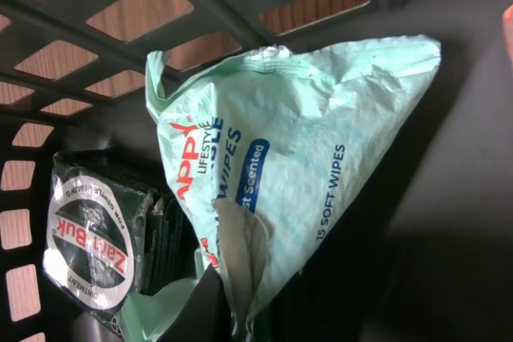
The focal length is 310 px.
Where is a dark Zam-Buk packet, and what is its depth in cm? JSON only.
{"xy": [102, 199], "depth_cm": 12.1}
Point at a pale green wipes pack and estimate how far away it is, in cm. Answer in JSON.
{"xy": [278, 123], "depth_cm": 8.1}
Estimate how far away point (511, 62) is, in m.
0.073
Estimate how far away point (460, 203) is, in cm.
8.3
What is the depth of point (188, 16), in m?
0.075
